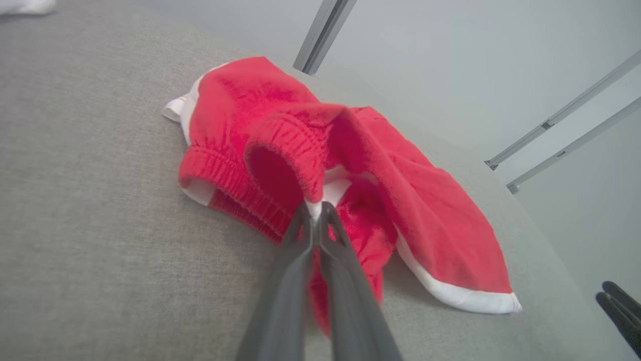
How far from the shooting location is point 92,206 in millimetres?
112

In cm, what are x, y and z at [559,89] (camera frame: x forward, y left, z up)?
(82.8, -85.0, 28.4)

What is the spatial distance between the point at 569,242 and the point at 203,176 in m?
1.18

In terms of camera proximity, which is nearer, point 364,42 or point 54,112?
point 54,112

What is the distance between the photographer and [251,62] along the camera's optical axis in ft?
0.62

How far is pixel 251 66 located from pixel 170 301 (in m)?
0.16

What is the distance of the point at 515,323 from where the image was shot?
0.741ft

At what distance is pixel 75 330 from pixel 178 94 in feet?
0.50

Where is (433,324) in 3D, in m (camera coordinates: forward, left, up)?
(0.174, -0.083, -0.110)

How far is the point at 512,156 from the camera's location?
1.05 meters

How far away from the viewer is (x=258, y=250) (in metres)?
0.14

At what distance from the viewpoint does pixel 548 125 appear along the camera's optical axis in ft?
3.06

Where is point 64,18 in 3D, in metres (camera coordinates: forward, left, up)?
(0.180, 0.195, 0.118)

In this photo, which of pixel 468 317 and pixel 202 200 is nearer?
pixel 202 200

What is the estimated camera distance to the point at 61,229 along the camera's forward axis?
0.10 meters

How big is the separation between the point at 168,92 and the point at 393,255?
20.9cm

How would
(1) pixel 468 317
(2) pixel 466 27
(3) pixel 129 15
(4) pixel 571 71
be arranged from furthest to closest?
(4) pixel 571 71 → (2) pixel 466 27 → (3) pixel 129 15 → (1) pixel 468 317

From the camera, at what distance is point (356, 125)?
0.10 metres

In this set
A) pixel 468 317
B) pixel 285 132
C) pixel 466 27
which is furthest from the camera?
pixel 466 27

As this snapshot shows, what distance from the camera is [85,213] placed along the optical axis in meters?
0.11

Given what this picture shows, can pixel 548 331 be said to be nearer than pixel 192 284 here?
No

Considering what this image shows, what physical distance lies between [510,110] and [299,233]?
42.83 inches

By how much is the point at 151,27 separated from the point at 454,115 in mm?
911
